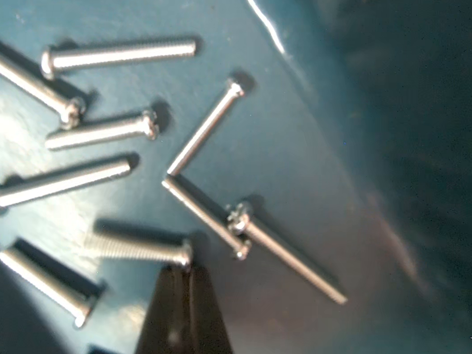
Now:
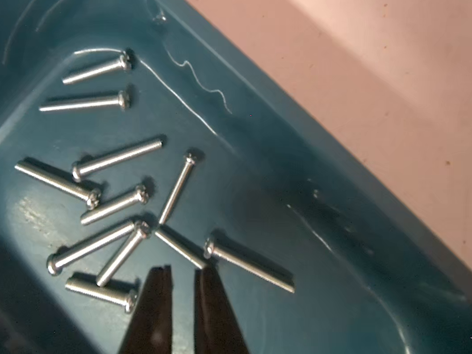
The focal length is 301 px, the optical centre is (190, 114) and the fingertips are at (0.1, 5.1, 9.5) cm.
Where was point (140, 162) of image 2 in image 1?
[154, 71]
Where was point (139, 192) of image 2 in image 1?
[147, 121]
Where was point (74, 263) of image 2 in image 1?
[29, 204]
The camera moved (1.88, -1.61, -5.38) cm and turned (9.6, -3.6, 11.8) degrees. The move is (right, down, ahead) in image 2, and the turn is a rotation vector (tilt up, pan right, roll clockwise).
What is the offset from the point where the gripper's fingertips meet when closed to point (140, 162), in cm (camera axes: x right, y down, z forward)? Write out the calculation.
Match in image 1: (154, 71)
Lens distortion: small, but non-square pixels can throw off triangulation
Depth by eye ≈ 14.4 cm
Right of the camera = (x − centre x) × depth ÷ focal length = (140 − 190) × 14.4 ÷ 301 = -2.4 cm
Down from the camera = (y − centre y) × depth ÷ focal length = (162 − 114) × 14.4 ÷ 301 = 2.3 cm
From the fingertips = (right, down, depth) − fingertips = (-2.4, 2.3, 14.4) − (0.1, 5.1, 9.5) = (-2.5, -2.8, 4.9) cm
Between the fingers? no
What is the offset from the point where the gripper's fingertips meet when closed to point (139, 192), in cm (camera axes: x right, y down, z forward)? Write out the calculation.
Match in image 1: (147, 121)
Lens distortion: small
With the camera's turn undone = (147, 121) rotated by (-9.6, 3.6, -11.8) degrees = (173, 178)
Shift in x = 173 − 139 = 34 px
Pixels from centre = 173 − 190 = -17 px
Depth = (focal length × move right − pixels from centre × move ahead) ÷ shift = (301 × 1.88 − (-17) × (-5.38)) ÷ 34 = (565.88 − 91.46) ÷ 34 = 474.42 ÷ 34 = 14.0 cm
Right of the camera ≈ -2.3 cm
Down from the camera ≈ 3.4 cm
From the fingertips = (right, down, depth) − fingertips = (-2.3, 3.4, 14.0) − (0.1, 5.1, 9.5) = (-2.4, -1.7, 4.5) cm
Between the fingers? no
